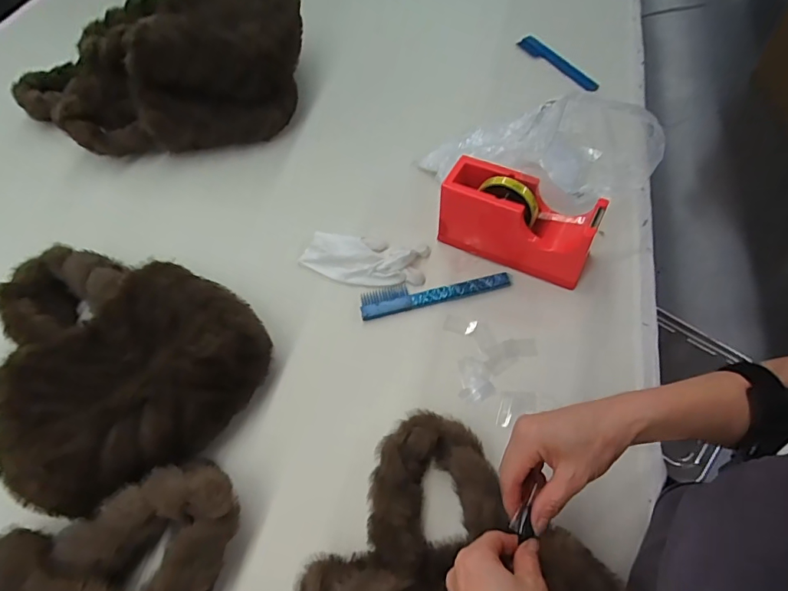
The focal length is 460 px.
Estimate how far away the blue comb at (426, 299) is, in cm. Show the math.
Edge pixels: (360, 309), (508, 273)
Actual size ≈ 20.4 cm
Size in the image = √((508 − 360)² + (309 − 273)²) = 152 px
Depth = focal length × actual size / size in the image = 460 × 20.4 / 152 = 61.7 cm
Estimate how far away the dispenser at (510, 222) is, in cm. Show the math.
Edge pixels: (441, 185), (593, 242)
Actual size ≈ 21.5 cm
Size in the image = √((593 − 441)² + (242 − 185)²) = 162 px
Depth = focal length × actual size / size in the image = 460 × 21.5 / 162 = 61.0 cm
